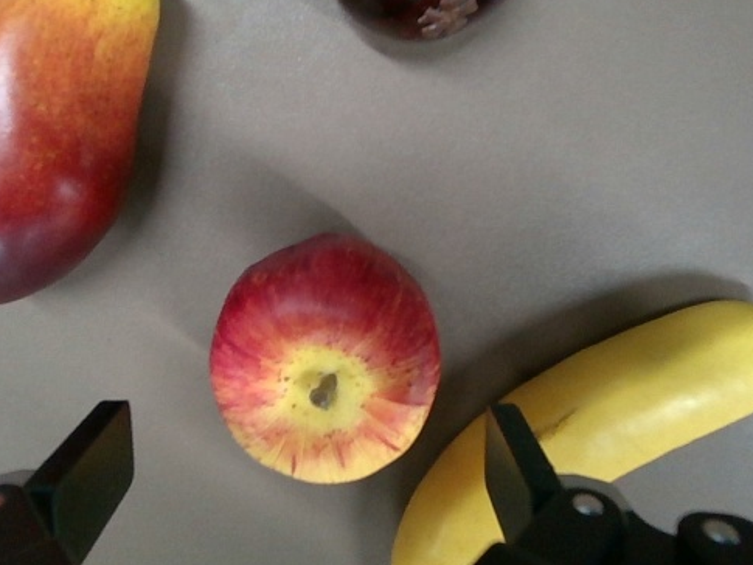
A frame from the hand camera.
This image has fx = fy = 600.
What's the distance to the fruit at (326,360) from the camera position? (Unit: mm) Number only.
166
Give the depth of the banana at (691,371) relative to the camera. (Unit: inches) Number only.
7.6
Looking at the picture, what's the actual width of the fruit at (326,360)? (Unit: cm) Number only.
6.7
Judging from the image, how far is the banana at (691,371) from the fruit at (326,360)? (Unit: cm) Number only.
12.1
